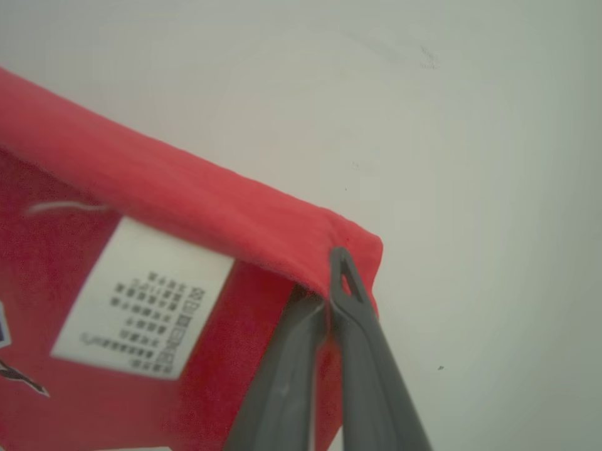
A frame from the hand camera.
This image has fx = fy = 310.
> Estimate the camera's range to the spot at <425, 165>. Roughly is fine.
Roughly 28 cm from the viewpoint.
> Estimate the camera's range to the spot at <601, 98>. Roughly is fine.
Roughly 25 cm from the viewpoint.
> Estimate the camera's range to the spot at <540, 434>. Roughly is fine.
Roughly 32 cm from the viewpoint.
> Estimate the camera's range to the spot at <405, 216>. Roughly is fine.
Roughly 30 cm from the viewpoint.
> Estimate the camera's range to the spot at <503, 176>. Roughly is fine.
Roughly 29 cm from the viewpoint.
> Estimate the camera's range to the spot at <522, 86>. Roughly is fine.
Roughly 24 cm from the viewpoint.
